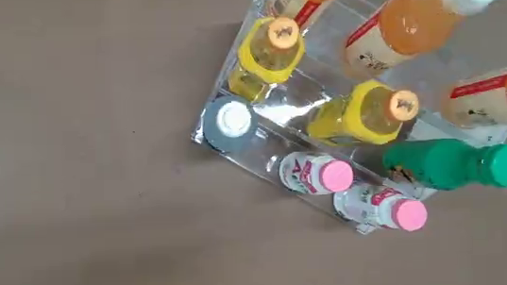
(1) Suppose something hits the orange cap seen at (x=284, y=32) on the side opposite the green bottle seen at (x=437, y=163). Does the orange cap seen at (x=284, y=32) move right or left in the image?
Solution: Right.
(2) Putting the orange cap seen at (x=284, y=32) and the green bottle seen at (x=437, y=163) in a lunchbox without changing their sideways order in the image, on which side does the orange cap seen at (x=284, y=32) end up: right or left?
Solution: Left.
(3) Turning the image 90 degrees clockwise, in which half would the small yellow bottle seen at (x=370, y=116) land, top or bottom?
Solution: Bottom.
